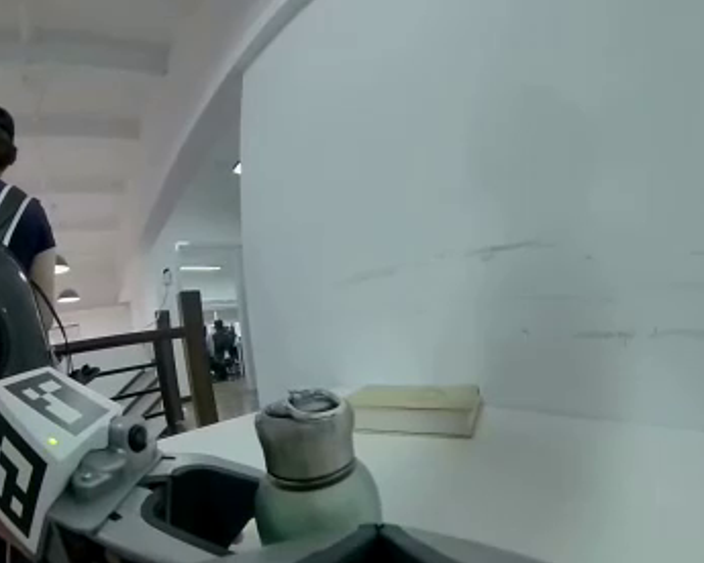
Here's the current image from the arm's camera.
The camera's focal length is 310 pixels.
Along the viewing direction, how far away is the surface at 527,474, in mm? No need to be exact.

260 mm

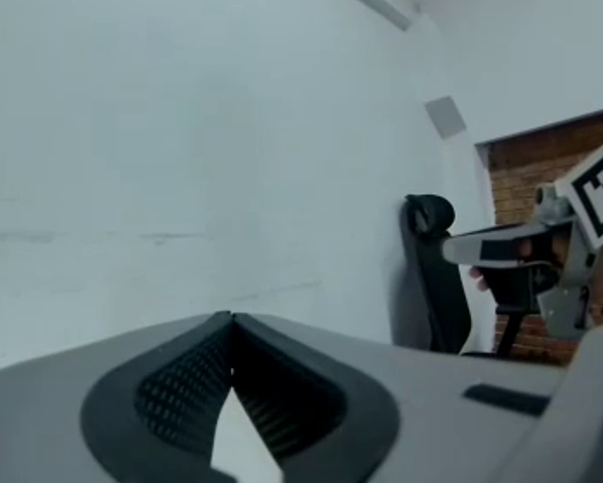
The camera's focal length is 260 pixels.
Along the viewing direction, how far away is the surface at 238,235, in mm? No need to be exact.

614 mm

